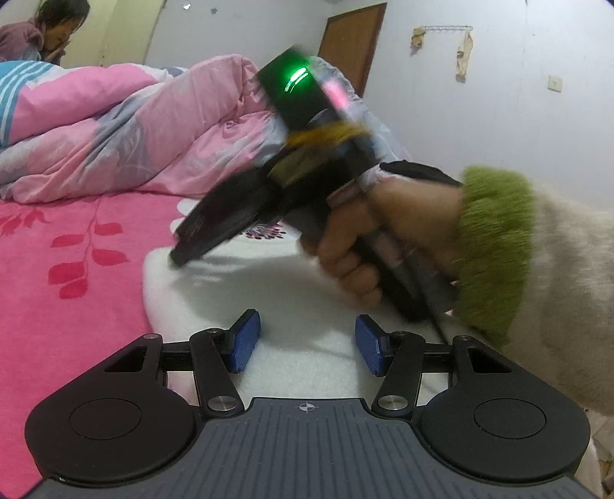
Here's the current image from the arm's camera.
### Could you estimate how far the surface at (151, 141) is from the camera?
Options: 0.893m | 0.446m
0.446m

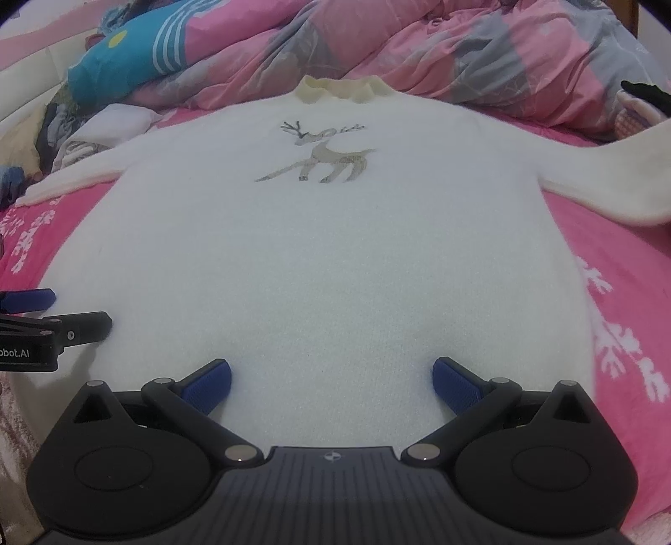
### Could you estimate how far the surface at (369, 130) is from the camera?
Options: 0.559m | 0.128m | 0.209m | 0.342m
0.342m

